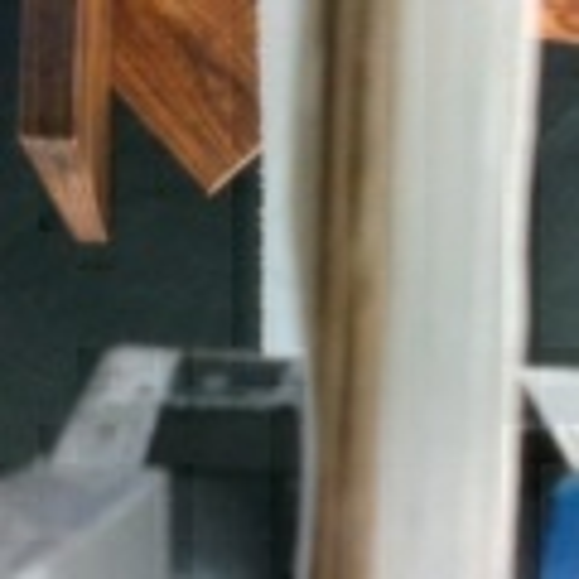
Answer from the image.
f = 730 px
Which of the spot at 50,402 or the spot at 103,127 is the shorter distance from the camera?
spot at 103,127
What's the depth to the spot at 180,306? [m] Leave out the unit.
0.613
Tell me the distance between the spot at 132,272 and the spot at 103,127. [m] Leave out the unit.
0.348
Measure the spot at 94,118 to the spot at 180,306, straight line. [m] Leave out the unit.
0.399
